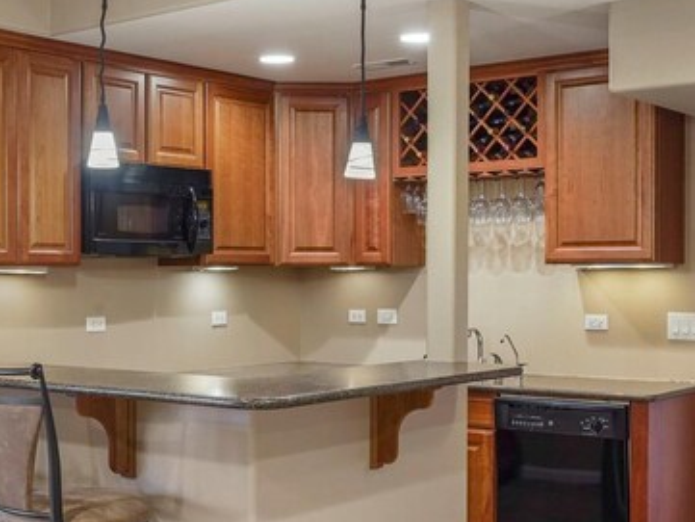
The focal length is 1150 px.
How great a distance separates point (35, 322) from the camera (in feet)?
16.3

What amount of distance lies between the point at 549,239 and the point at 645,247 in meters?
0.44

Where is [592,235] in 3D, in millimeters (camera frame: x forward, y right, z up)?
(5154, 1071, 108)

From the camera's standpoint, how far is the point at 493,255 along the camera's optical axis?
5.81 metres

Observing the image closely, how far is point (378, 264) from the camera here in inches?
232

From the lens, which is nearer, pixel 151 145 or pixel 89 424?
pixel 89 424

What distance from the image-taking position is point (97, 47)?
4.88 m

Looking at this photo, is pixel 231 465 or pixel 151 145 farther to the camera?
pixel 151 145

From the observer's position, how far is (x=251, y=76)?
5681 millimetres

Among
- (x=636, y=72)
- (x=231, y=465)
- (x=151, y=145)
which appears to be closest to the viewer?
(x=231, y=465)

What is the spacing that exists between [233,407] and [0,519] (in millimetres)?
827

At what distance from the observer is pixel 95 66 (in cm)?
494

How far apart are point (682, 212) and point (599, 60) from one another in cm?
78

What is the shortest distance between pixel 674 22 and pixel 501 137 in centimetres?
130

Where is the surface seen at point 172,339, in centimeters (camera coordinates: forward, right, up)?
(567, -87, -39)

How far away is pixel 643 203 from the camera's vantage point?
502 centimetres

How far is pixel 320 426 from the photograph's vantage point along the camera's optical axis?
3.40 meters

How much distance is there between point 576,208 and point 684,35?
3.65 feet

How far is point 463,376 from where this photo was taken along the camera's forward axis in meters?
3.62

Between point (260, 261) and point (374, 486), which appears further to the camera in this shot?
point (260, 261)

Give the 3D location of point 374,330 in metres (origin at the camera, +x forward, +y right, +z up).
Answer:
(6.21, 0.14, -0.37)

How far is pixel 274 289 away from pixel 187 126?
127 cm

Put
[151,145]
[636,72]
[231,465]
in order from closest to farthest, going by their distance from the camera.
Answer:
[231,465]
[636,72]
[151,145]
